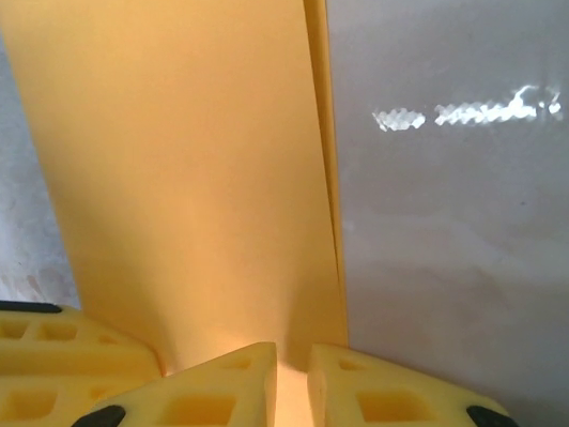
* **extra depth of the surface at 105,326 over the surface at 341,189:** 64 mm
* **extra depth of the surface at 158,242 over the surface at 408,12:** 56 mm
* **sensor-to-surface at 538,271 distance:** 61 mm
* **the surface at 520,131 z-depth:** 57 mm
